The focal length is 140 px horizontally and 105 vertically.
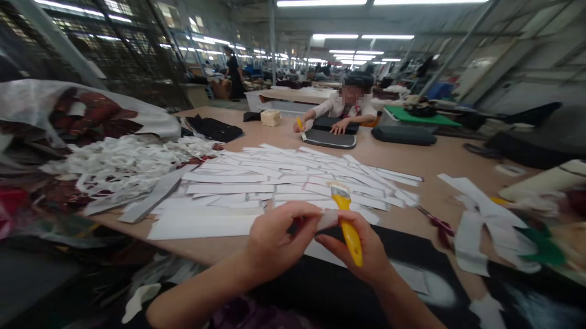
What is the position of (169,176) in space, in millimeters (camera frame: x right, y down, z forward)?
(-419, 47, 484)

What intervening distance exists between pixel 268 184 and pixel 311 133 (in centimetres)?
60.5

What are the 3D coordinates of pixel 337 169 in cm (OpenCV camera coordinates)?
(17.6, 1.8, 59.3)

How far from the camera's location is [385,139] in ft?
2.869

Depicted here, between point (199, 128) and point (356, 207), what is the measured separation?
2.950ft

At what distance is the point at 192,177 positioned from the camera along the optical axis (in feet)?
1.582

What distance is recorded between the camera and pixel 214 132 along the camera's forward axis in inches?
31.94

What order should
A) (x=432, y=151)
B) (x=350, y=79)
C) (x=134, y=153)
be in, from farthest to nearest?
(x=350, y=79) > (x=432, y=151) > (x=134, y=153)

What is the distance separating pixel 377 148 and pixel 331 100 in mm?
601

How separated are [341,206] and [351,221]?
0.137ft

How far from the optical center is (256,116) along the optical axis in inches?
45.45

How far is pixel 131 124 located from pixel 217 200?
47.9cm

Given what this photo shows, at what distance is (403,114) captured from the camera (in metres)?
1.561

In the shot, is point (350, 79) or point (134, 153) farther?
point (350, 79)

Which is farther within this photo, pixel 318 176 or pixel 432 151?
pixel 432 151

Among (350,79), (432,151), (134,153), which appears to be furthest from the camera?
(350,79)

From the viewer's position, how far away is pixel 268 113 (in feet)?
3.153

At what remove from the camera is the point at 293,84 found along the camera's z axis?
8.667ft

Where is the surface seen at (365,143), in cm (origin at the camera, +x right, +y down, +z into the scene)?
(42.3, -18.7, 85.7)

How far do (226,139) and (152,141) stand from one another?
33.1cm

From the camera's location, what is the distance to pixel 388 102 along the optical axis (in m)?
2.006

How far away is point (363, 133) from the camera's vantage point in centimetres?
100.0
